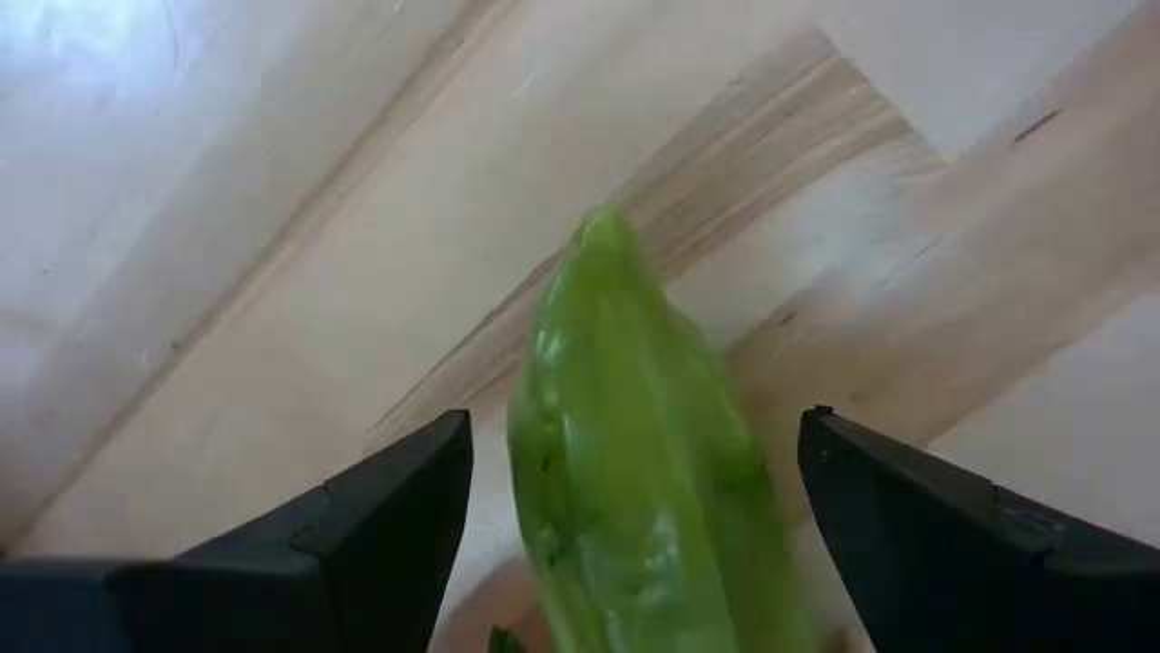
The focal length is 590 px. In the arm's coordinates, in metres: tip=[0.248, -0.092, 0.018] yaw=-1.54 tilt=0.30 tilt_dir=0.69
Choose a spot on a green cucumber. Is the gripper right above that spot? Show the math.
Green cucumber: pixel (624, 490)
Spot straight below the gripper: (639, 434)
Gap right in the image ≈ -0.001 m
Gap up in the image ≈ -0.004 m
Image right, in the arm's axes = (cos(yaw), sin(yaw)) = (cos(-1.54), sin(-1.54)) = (0.031, -1.000)
Image up, in the arm's axes = (-sin(yaw), cos(yaw)) = (1.000, 0.031)
Move = gap right * image right + gap up * image up = -0.001 * (0.031, -1.000) + (-0.004) * (1.000, 0.031) = (-0.004, 0.001) m
Goal = tip + move = (0.248, -0.092) + (-0.004, 0.001) = (0.244, -0.091) m
Distance to move = sqrt((-0.004)^2 + 0.001^2) = 0.004 m
Lined up (within 0.02 m)? 0.004 < 0.02, so yes
